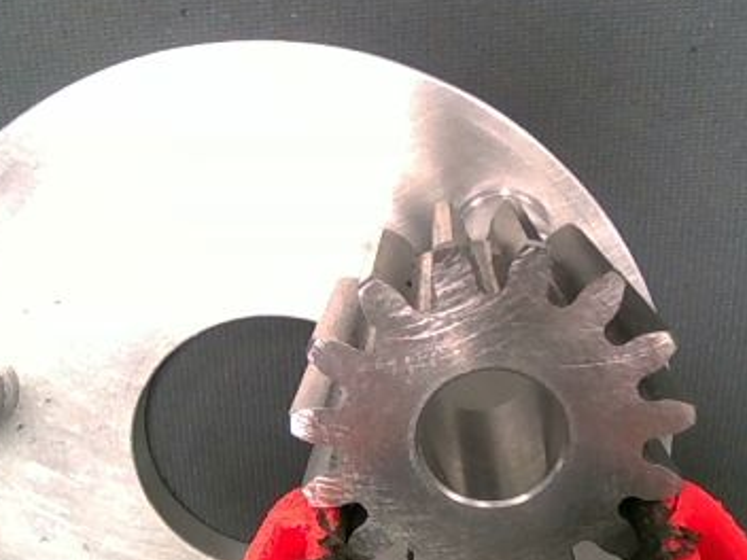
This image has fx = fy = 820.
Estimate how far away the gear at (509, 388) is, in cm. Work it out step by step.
True span ≈ 3.8 cm
Edges: (352, 537), (624, 281)
Span in the image = √((624 - 352)² + (537 - 281)²) = 374 px
Distance from the camera = focal length × true span / span in the image = 820 × 3.8 / 374 = 8.3 cm
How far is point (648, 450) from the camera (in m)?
0.085
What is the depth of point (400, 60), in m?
0.130
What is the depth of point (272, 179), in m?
0.127
